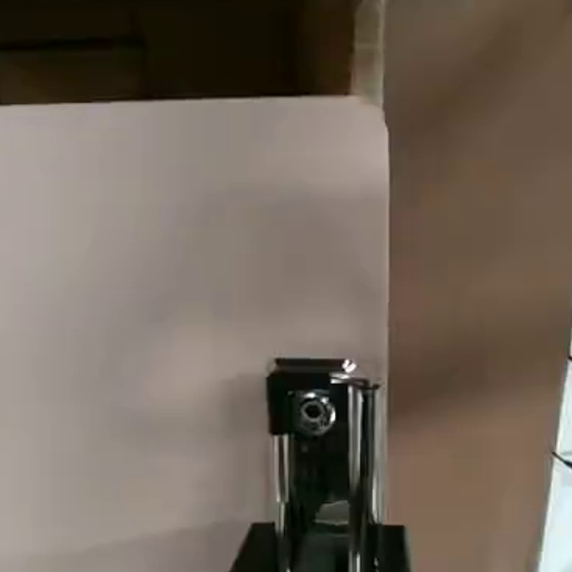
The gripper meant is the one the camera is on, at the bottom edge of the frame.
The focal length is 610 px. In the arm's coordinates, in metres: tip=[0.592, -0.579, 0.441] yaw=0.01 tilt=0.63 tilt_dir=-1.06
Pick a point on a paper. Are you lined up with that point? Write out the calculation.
Paper: pixel (94, 290)
Spot straight below the gripper: (330, 556)
Offset right in the picture ~ -0.042 m
Offset up in the picture ~ 0.059 m
Picture right, in the arm's axes = (cos(yaw), sin(yaw)) = (cos(0.01), sin(0.01)) = (1.000, 0.010)
Picture up, in the arm's axes = (-sin(yaw), cos(yaw)) = (-0.010, 1.000)
Move = offset right * picture right + offset up * picture up = -0.042 * (1.000, 0.010) + 0.059 * (-0.010, 1.000) = (-0.043, 0.059) m
Target = tip + move = (0.592, -0.579) + (-0.043, 0.059) = (0.549, -0.520) m
Length of the move = sqrt((-0.043)**2 + 0.059**2) = 0.073 m
Lined up (within 0.02 m)? 0.073 >= 0.02, so no
